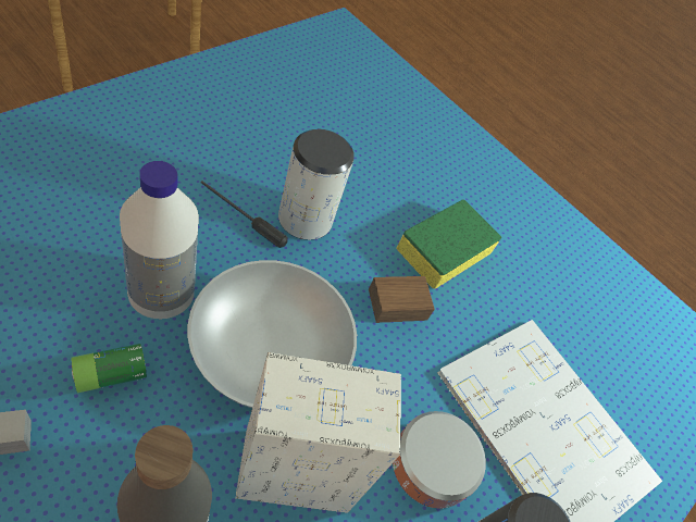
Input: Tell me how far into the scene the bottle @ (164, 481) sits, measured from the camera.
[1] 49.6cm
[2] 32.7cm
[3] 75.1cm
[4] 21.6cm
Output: 2
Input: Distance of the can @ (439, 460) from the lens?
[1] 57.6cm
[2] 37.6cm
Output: 1
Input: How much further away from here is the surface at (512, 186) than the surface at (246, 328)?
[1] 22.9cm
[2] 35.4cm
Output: 1
